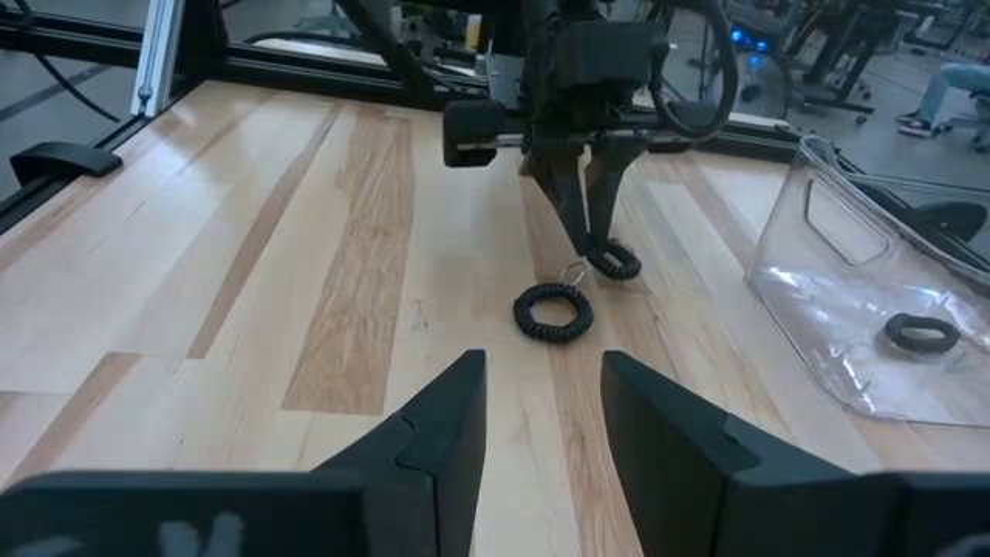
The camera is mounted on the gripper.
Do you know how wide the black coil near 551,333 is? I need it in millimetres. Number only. 49
